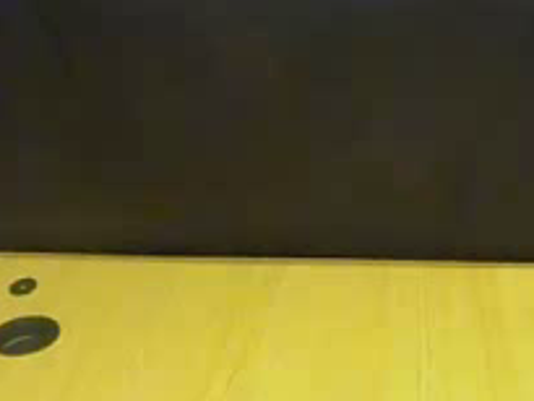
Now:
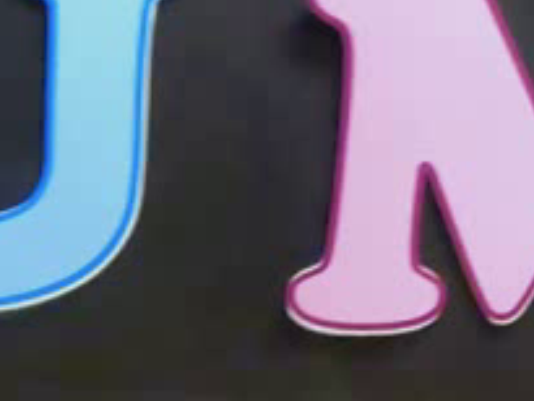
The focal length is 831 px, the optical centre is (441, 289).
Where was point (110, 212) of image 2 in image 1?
out of view
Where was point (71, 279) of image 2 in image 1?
out of view
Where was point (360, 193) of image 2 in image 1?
out of view
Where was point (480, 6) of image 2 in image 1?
out of view
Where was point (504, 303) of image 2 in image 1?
out of view
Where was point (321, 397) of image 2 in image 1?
out of view
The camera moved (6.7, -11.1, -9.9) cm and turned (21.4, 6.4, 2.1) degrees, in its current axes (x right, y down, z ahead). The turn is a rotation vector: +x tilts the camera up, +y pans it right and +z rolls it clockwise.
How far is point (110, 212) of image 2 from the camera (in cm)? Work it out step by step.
Match in image 1: out of view, so can't triangulate
Depth ~ 56.6 cm
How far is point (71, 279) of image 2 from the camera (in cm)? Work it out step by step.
Match in image 1: out of view, so can't triangulate
Depth ~ 57.1 cm
